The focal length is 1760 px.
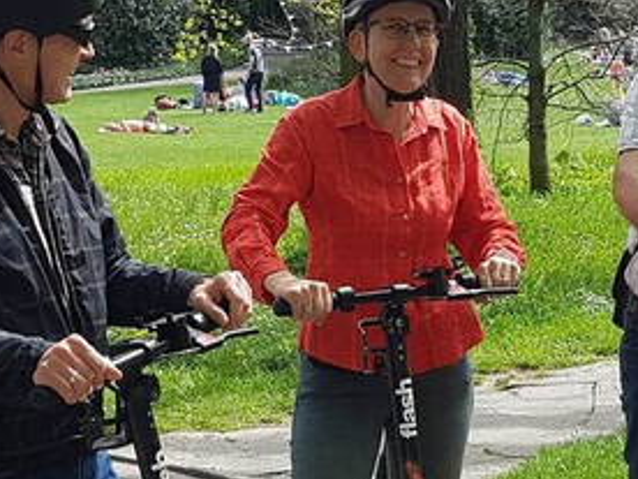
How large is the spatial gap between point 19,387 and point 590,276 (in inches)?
425

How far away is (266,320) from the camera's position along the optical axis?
40.6ft

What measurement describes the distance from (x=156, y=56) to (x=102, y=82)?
9.88 feet

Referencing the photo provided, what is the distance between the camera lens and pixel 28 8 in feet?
11.1

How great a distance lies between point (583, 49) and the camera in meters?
19.0

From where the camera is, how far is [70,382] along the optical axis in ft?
10.2

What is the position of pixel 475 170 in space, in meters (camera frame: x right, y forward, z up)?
(0.39, 4.47, 0.17)

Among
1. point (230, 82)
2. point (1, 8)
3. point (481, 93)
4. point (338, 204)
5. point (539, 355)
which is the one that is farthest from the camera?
point (230, 82)

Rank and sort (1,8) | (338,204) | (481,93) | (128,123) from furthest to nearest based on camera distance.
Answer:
(128,123)
(481,93)
(338,204)
(1,8)

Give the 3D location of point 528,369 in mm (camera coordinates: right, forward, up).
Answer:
(1300, 10898, -804)

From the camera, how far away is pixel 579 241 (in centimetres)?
1517

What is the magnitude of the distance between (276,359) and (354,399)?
6861 mm

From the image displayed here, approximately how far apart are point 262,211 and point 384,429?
2.01ft

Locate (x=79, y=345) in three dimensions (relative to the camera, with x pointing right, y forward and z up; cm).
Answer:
(-43, 313, -19)

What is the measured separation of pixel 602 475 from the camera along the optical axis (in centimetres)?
774

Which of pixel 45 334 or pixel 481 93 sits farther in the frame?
pixel 481 93

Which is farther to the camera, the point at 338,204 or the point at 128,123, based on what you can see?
the point at 128,123

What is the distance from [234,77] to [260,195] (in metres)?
49.8

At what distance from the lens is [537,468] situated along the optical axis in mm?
7953

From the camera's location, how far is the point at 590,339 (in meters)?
11.6

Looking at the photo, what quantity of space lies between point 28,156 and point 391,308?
924mm

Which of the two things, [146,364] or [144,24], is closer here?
[146,364]

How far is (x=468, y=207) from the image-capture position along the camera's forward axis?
174 inches
